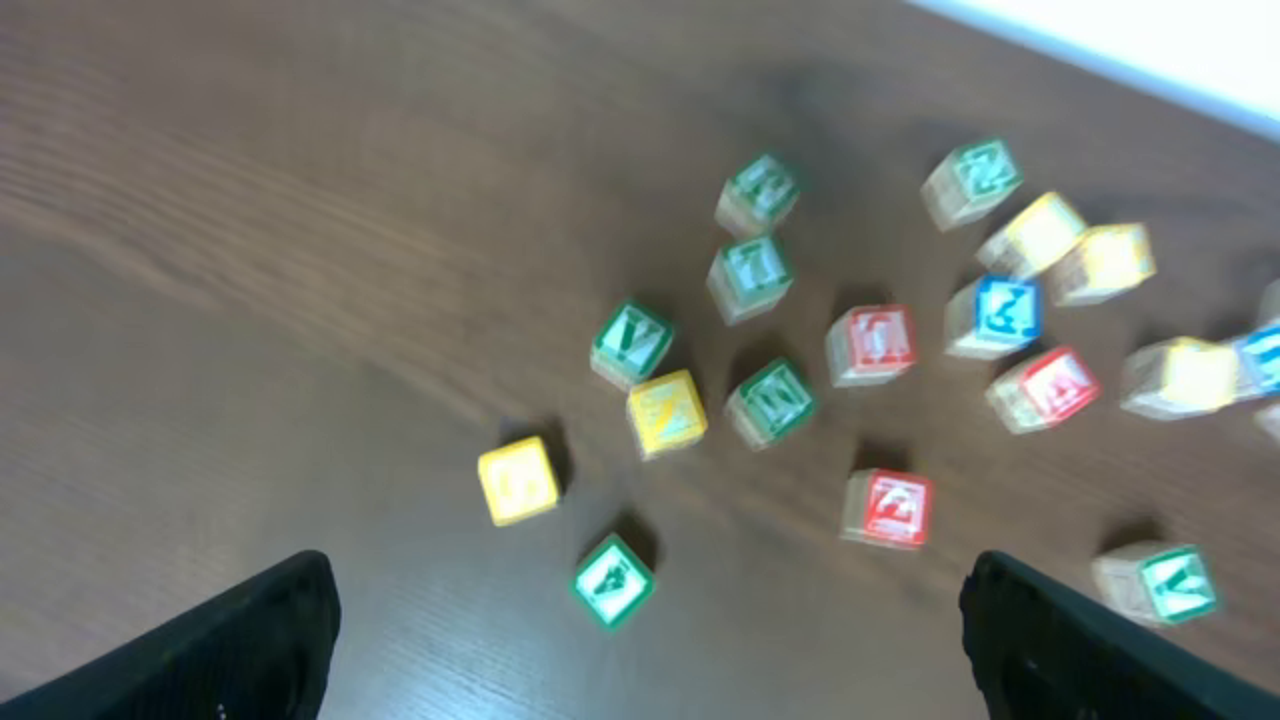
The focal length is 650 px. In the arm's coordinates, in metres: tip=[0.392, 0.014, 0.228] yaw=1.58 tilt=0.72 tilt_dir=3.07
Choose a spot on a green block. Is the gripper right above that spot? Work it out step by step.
Green block: at (615, 579)
Spot straight below the gripper: (607, 552)
Offset right in the image ≈ 0.003 m
Offset up in the image ≈ -0.012 m
Image right, in the arm's axes = (cos(yaw), sin(yaw)) = (cos(1.58), sin(1.58)) = (-0.009, 1.000)
Image up, in the arm's axes = (-sin(yaw), cos(yaw)) = (-1.000, -0.009)
Move = offset right * image right + offset up * image up = 0.003 * (-0.009, 1.000) + (-0.012) * (-1.000, -0.009) = (0.012, 0.003) m
Goal = tip + move = (0.392, 0.014) + (0.012, 0.003) = (0.404, 0.017) m
Length of the move = sqrt(0.012^2 + 0.003^2) = 0.012 m
Lined up (within 0.02 m)? 0.012 < 0.02, so yes
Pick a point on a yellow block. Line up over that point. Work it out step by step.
Yellow block: at (665, 407)
Spot straight below the gripper: (607, 552)
Offset right in the image ≈ 0.025 m
Offset up in the image ≈ 0.066 m
Image right, in the arm's axes = (cos(yaw), sin(yaw)) = (cos(1.58), sin(1.58)) = (-0.009, 1.000)
Image up, in the arm's axes = (-sin(yaw), cos(yaw)) = (-1.000, -0.009)
Move = offset right * image right + offset up * image up = 0.025 * (-0.009, 1.000) + 0.066 * (-1.000, -0.009) = (-0.066, 0.024) m
Goal = tip + move = (0.392, 0.014) + (-0.066, 0.024) = (0.326, 0.038) m
Length of the move = sqrt((-0.066)^2 + 0.024^2) = 0.070 m
Already lined up (within 0.02 m)? 0.070 >= 0.02, so no
